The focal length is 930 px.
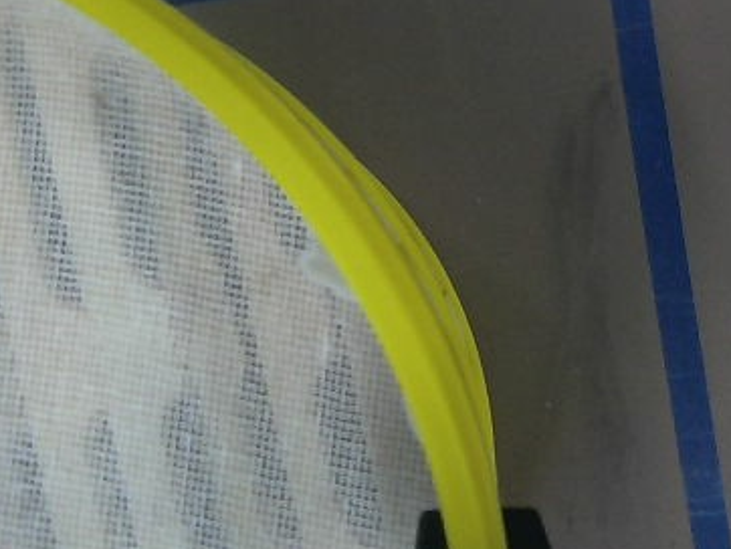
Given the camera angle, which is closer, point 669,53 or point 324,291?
point 324,291

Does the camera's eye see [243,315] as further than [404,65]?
No

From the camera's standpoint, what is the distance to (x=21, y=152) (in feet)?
0.547

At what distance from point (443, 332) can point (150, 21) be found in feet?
0.193

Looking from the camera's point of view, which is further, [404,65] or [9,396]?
[404,65]

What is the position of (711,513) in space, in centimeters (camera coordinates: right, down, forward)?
(9.1, 6.3, 24.6)

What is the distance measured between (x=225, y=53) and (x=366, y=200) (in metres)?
0.029

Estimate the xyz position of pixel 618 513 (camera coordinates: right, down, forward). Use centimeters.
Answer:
(6.7, 6.3, 24.9)

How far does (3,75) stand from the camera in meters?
0.164

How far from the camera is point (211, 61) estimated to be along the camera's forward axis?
127 mm

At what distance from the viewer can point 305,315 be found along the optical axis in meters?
0.162

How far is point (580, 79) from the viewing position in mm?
242

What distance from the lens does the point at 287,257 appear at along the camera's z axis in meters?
0.161

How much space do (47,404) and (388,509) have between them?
65 mm

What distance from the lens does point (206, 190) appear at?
0.162 meters

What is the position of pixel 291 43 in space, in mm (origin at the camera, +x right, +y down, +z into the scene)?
(-20, -62, 250)

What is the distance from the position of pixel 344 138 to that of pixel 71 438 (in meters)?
0.111

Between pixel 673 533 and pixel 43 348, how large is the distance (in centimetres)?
16.8

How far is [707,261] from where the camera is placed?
24.2cm

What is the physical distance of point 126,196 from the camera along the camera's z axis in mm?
166
